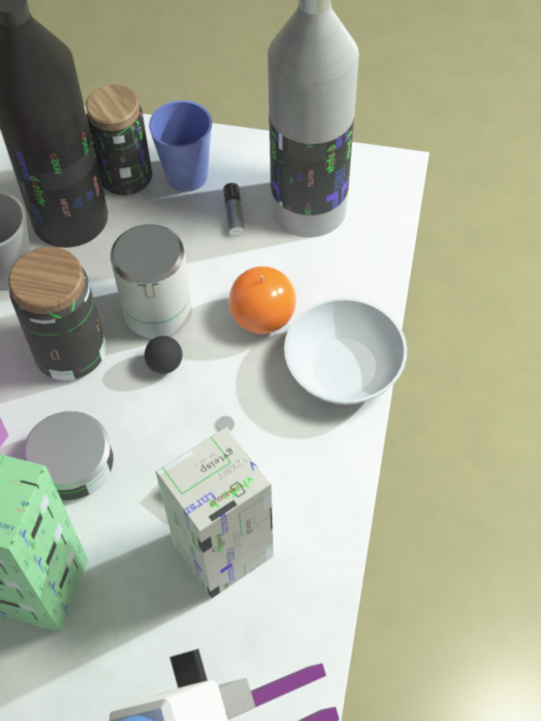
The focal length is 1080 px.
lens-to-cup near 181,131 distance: 124.1 cm
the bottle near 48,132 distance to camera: 105.8 cm
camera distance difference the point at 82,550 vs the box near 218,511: 13.1 cm
